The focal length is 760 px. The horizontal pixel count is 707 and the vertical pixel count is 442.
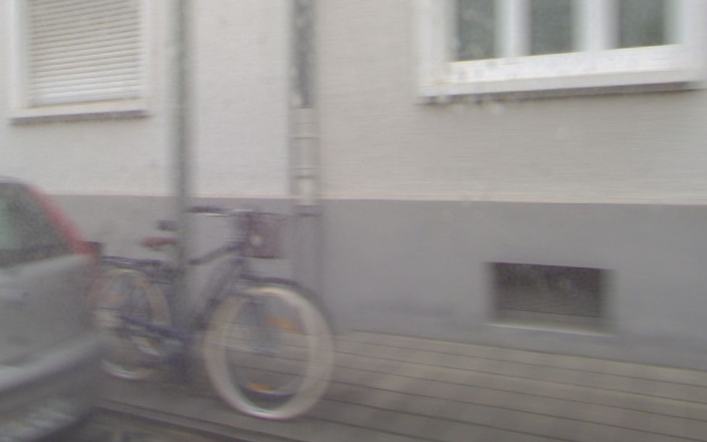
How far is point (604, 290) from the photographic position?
5686mm

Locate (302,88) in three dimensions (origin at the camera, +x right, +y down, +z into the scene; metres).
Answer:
(-0.42, -1.03, 6.15)

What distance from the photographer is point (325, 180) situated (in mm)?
6265

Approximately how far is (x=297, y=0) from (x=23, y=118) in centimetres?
319

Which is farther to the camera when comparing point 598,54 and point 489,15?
point 489,15

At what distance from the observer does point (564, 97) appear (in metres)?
5.54

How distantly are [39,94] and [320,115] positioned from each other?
3.22m

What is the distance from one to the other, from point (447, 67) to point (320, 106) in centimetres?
104

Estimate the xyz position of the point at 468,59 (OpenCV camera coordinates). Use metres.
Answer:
(0.89, -1.23, 6.16)

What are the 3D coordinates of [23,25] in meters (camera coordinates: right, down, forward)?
(-3.40, -1.94, 7.37)

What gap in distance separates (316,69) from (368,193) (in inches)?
42.0

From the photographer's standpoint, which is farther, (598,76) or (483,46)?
(483,46)

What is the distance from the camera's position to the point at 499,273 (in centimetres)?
589

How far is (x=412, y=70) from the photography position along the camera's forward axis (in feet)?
19.4

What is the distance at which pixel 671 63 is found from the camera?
5.47 m

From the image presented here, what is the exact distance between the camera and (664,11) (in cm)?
562

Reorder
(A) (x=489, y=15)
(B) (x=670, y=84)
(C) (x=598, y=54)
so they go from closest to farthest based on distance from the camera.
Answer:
(B) (x=670, y=84) < (C) (x=598, y=54) < (A) (x=489, y=15)

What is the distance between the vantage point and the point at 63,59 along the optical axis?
286 inches

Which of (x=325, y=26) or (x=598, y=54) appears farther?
(x=325, y=26)

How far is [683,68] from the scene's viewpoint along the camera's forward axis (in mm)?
5431

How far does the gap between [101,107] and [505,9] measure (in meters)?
3.64

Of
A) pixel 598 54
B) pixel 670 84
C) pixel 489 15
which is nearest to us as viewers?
pixel 670 84

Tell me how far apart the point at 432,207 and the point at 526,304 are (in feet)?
3.11
